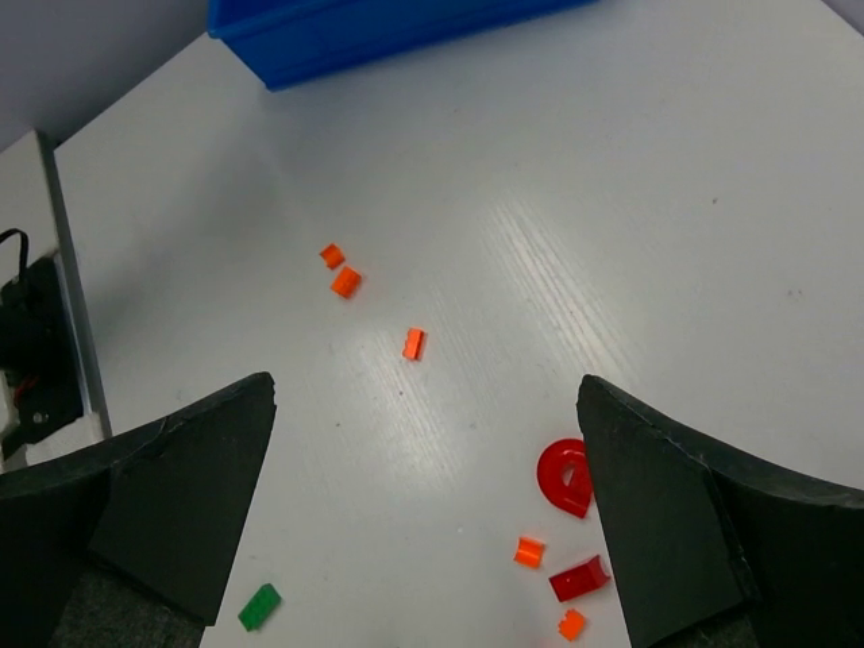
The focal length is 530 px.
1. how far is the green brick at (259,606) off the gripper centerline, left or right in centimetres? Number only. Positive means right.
-13
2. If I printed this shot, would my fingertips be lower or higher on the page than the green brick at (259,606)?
higher
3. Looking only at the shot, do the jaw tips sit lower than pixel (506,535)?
no
